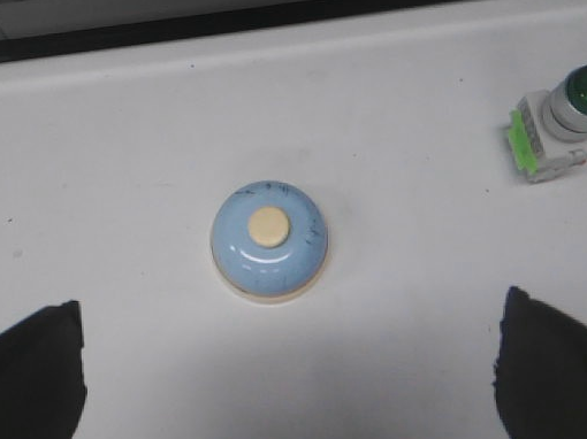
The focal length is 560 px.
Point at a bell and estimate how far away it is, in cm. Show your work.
Pixel: (268, 239)
Opposite edges: (227, 199), (311, 282)
Span in pixels = sqrt((311 - 227)^2 + (282 - 199)^2) = 118 px
Physical span ≈ 6.0 cm
Distance from the camera = focal length * physical span / span in pixels = 560 * 6.0 / 118 = 28.5 cm
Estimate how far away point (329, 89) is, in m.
0.341
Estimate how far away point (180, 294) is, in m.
0.301
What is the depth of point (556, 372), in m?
0.082
